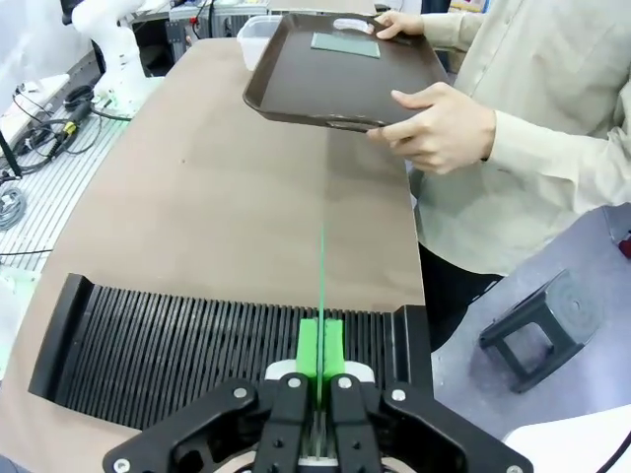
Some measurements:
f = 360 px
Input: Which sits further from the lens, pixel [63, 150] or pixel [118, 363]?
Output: pixel [63, 150]
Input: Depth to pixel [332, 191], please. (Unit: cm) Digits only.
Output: 58.0
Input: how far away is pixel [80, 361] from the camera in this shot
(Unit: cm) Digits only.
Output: 36.0
